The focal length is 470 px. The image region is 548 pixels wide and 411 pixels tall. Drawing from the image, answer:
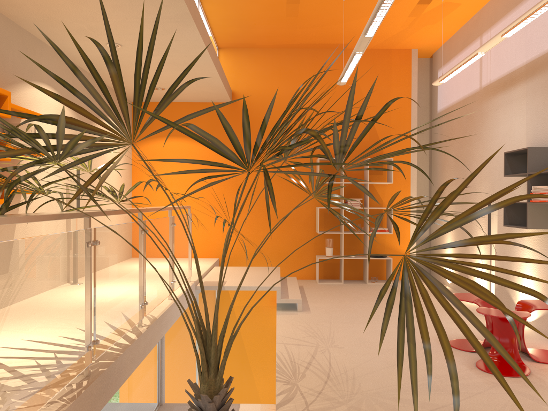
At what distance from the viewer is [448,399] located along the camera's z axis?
10.4 ft

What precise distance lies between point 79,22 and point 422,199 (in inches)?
243

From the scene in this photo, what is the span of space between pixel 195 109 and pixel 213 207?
167 cm

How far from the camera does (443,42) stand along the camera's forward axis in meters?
7.53

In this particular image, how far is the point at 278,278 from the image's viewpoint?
6.24 metres

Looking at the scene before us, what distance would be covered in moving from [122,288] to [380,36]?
5.88 m

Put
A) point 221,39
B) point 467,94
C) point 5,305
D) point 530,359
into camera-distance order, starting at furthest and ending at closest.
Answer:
point 221,39, point 467,94, point 530,359, point 5,305

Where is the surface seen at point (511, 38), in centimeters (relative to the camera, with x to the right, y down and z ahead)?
(271, -191, 542)

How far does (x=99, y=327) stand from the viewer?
2.69 metres

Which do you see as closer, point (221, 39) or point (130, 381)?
point (130, 381)

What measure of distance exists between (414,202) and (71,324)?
652cm

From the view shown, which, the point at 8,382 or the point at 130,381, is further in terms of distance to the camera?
the point at 130,381

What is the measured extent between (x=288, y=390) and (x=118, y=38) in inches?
147

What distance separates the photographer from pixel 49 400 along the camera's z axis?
2.10m

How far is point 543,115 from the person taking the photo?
187 inches

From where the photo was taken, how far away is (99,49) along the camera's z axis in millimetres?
1714

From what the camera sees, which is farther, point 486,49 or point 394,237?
point 394,237

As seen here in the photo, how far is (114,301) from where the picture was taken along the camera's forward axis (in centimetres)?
294

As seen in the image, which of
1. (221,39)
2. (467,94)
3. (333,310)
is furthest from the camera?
(221,39)

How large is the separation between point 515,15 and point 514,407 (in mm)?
4292

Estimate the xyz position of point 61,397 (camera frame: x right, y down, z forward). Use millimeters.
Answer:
(-1037, 938, 2320)

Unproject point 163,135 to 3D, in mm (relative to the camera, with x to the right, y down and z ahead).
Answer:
(-1843, -1165, 7916)

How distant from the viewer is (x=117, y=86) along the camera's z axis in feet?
6.21
